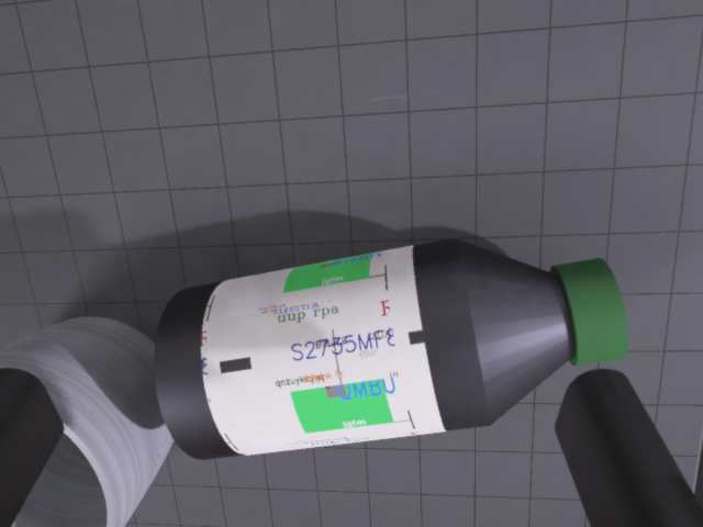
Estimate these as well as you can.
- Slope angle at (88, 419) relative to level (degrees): 90
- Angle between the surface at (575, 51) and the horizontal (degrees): 0
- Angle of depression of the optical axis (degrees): 71
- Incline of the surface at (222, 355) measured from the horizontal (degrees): 31
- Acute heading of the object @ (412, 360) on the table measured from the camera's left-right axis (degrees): 13
